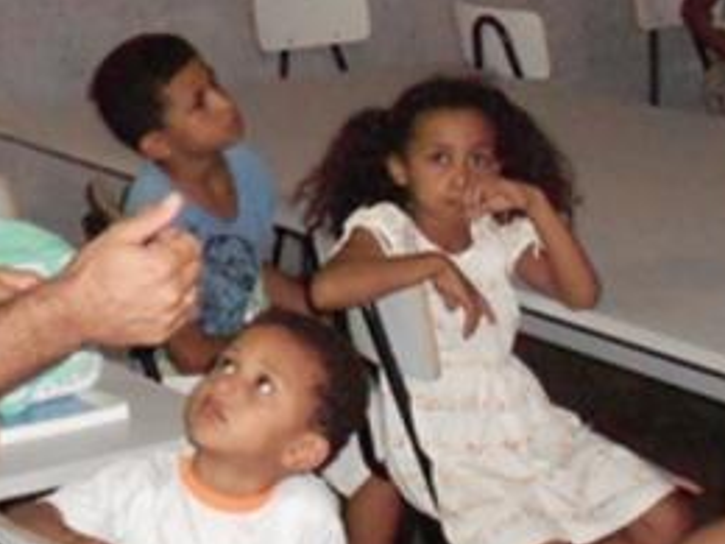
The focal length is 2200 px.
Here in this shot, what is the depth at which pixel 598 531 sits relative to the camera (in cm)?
325

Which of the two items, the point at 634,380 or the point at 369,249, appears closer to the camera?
the point at 369,249

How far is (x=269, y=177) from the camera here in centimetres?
402

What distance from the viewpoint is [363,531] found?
137 inches

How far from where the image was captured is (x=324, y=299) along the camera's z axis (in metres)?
3.28

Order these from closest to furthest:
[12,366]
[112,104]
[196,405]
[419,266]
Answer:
[12,366], [196,405], [419,266], [112,104]

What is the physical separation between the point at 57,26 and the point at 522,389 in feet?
9.62

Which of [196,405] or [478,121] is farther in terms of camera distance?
[478,121]

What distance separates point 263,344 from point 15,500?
1.44 ft

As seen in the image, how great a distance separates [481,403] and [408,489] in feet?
0.56

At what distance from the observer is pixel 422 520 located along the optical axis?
11.6 ft

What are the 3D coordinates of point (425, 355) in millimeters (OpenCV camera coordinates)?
(93, 124, 3271)

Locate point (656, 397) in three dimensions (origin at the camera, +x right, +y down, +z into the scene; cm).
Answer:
(70, 30, 531)

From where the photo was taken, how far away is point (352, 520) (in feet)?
11.5

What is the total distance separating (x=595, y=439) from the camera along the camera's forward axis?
341cm

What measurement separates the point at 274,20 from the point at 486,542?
2887mm

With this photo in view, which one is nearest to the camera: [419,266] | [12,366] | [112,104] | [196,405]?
[12,366]

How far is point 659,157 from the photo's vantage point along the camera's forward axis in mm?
4337

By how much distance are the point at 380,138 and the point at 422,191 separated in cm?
14

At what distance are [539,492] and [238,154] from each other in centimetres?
95

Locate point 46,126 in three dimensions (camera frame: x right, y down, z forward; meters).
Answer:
(-0.68, -0.31, 4.73)

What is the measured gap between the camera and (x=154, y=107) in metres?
3.79

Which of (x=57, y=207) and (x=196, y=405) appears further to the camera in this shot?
(x=57, y=207)
